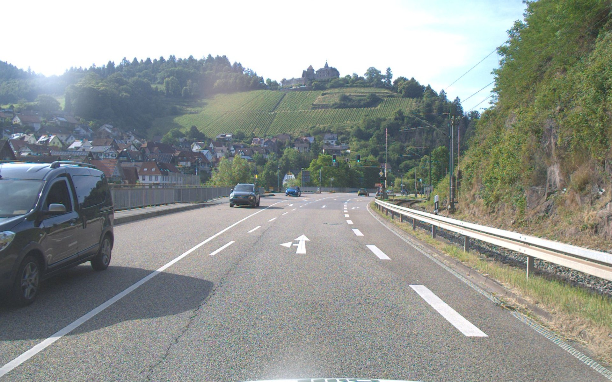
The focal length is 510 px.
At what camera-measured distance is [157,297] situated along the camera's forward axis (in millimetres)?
7185

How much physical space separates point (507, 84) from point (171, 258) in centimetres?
3082

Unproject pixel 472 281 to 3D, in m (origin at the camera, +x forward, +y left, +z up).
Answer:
(9.05, -2.85, -1.57)

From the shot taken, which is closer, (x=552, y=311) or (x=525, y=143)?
(x=552, y=311)

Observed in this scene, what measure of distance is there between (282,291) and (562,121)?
1916cm

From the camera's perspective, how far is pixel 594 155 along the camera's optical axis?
19974mm

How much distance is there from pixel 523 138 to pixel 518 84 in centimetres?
701

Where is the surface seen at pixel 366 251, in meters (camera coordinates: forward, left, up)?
(13.00, -1.41, -1.53)

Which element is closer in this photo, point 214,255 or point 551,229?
point 214,255

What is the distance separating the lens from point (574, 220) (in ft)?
65.1

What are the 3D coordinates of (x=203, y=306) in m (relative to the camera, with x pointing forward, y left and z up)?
(6.67, 1.39, -1.47)

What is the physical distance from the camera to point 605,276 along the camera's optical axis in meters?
6.21

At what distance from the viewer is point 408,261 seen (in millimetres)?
11326

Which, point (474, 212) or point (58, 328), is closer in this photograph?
point (58, 328)

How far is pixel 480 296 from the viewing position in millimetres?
7591

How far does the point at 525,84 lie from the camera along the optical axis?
101ft

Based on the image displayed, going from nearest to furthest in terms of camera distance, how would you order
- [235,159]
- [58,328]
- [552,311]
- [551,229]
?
[58,328]
[552,311]
[551,229]
[235,159]

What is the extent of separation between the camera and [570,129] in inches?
861

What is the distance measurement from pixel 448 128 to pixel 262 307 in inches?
1397

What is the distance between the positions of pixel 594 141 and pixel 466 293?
15.2m

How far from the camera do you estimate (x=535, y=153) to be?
81.5 ft

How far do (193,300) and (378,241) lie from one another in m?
9.14

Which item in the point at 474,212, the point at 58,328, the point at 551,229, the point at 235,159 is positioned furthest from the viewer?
the point at 235,159
